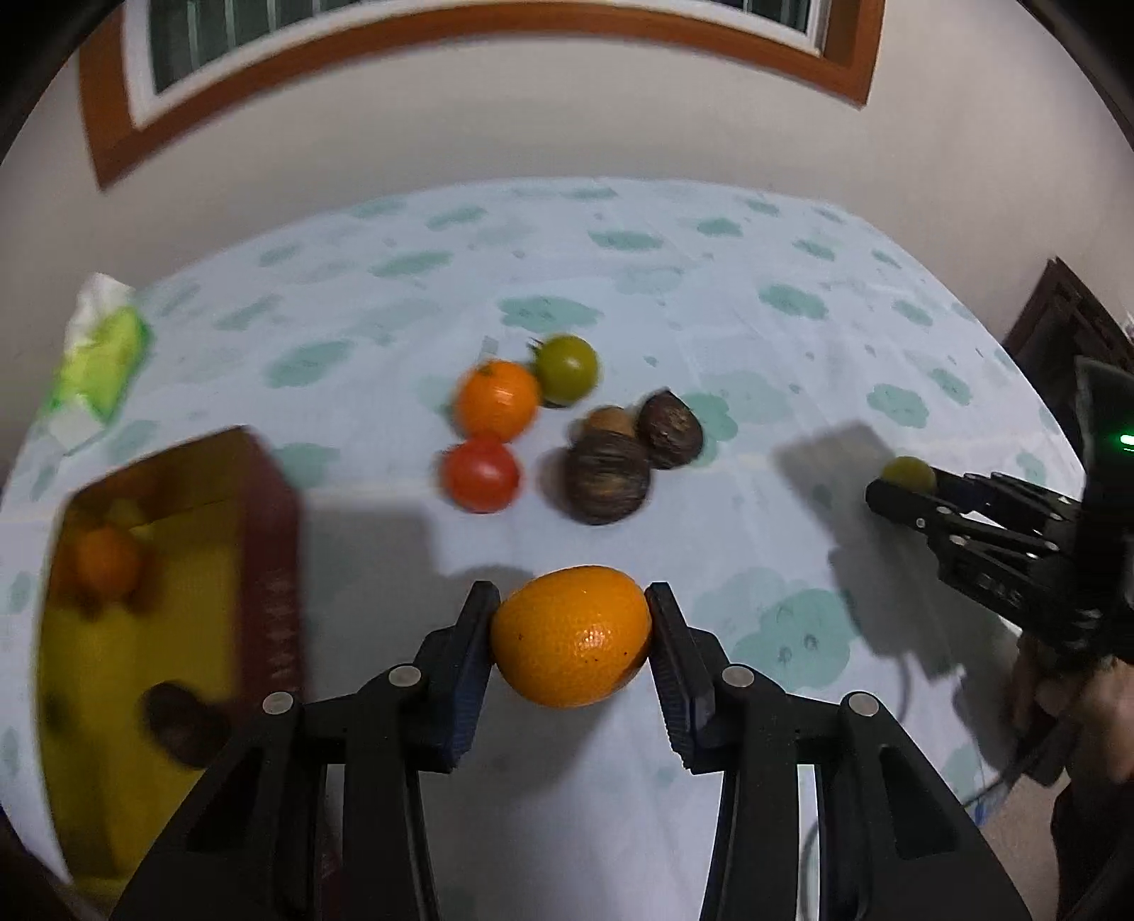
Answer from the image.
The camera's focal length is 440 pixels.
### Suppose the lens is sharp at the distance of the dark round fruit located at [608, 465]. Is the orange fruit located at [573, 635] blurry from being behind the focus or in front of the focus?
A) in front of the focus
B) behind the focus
A)

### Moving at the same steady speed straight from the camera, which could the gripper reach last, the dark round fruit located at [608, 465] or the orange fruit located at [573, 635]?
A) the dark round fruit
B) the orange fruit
A)

